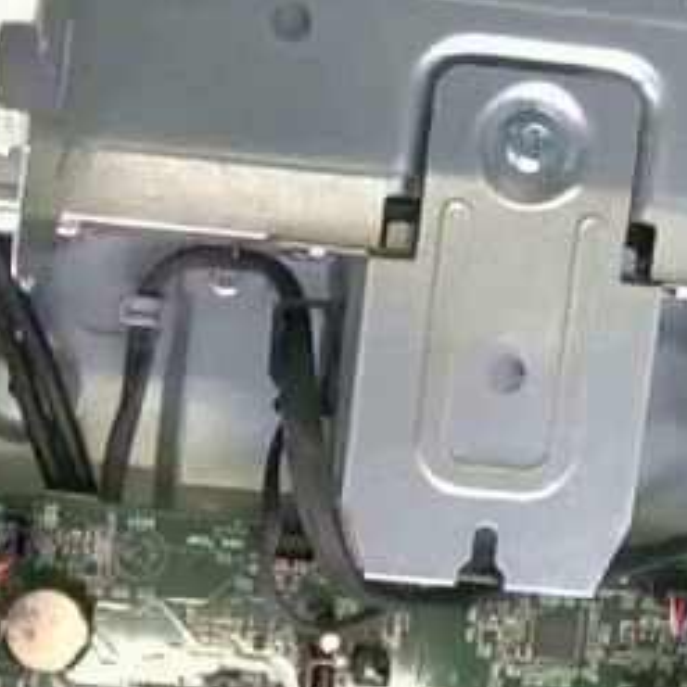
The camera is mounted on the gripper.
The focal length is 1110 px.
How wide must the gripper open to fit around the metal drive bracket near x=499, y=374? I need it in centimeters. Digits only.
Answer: 4.9
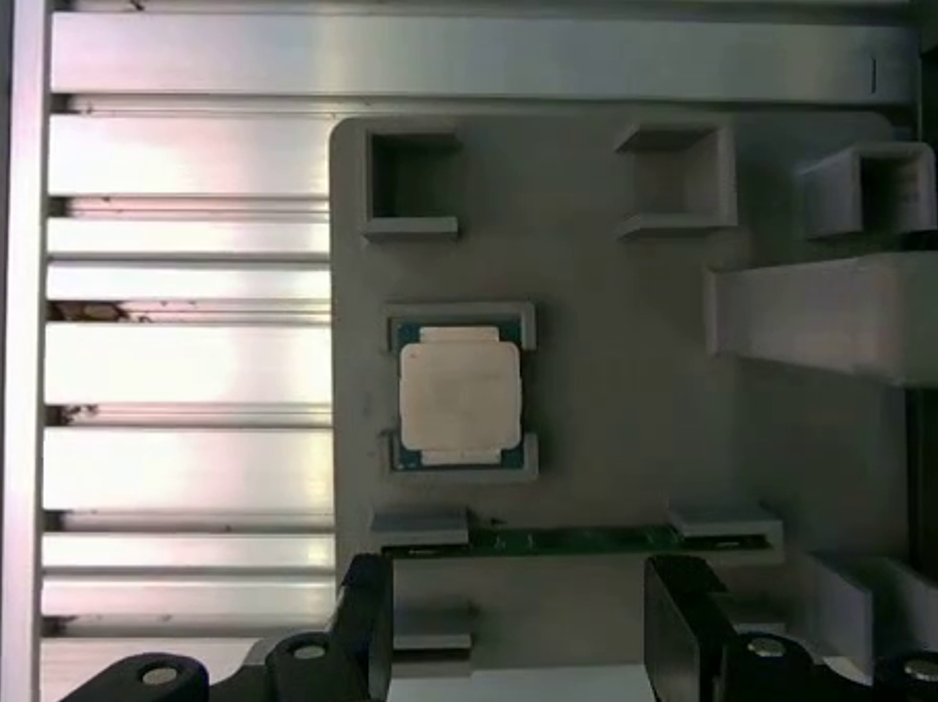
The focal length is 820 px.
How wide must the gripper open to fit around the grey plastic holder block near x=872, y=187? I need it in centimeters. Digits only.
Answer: 4.4
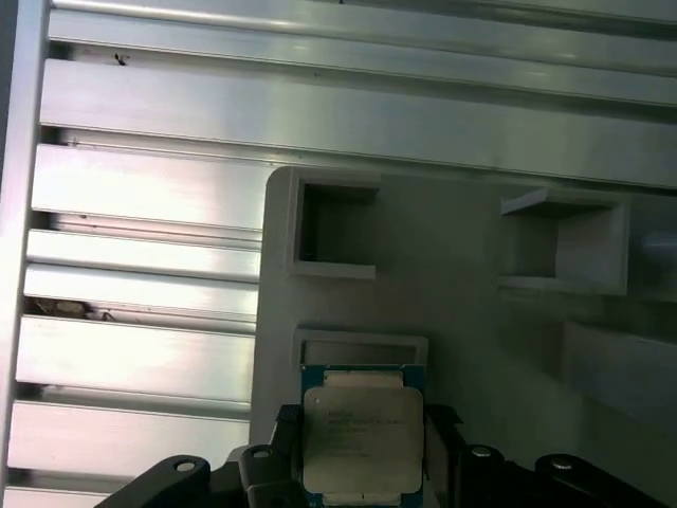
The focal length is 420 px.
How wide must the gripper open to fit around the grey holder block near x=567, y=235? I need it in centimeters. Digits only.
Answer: 4.7
